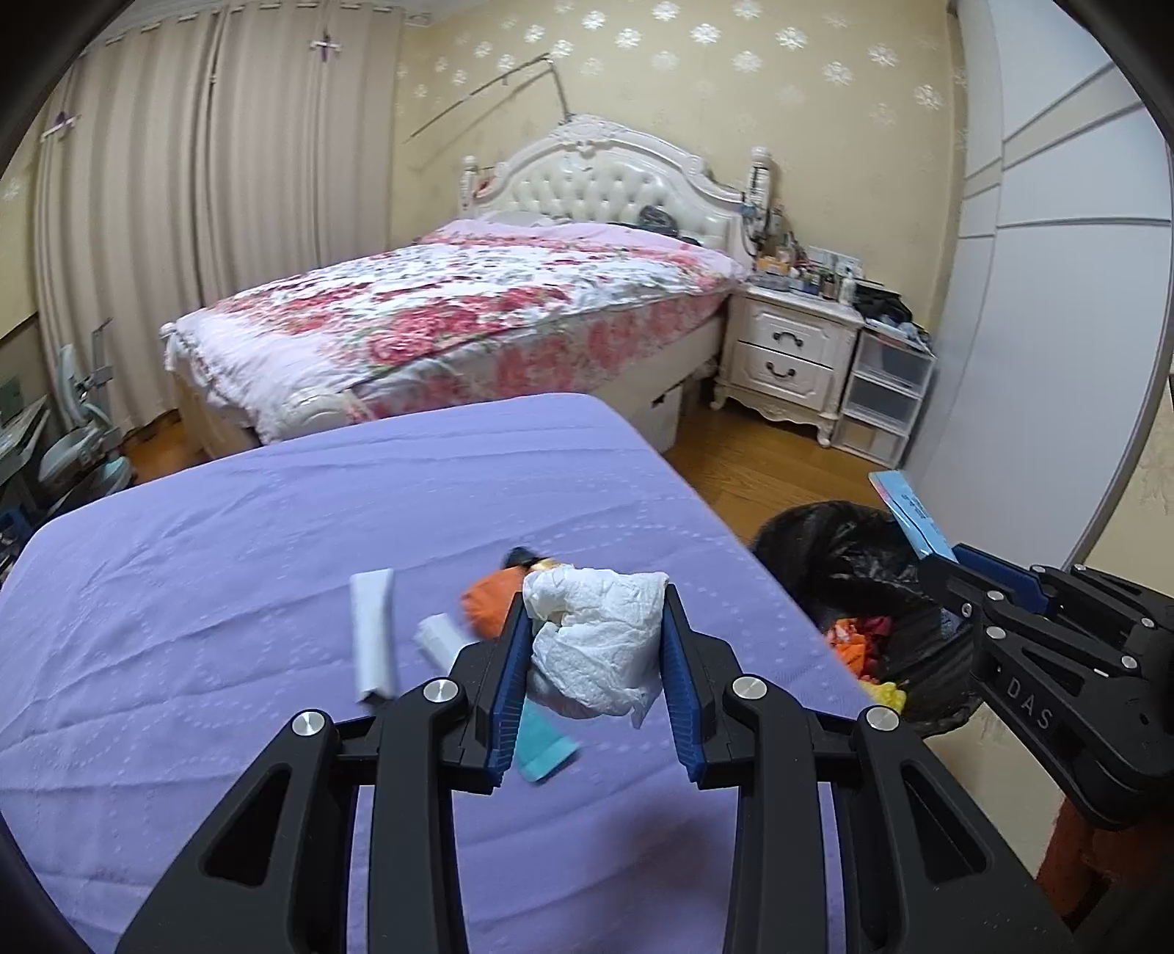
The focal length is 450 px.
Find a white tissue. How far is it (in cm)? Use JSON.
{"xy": [596, 643], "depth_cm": 9.6}
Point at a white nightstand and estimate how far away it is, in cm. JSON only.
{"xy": [789, 346], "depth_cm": 157.3}
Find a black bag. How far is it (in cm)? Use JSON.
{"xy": [841, 558], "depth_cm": 43.5}
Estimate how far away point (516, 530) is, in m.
0.280
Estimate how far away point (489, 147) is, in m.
2.185
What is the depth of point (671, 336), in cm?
128.1
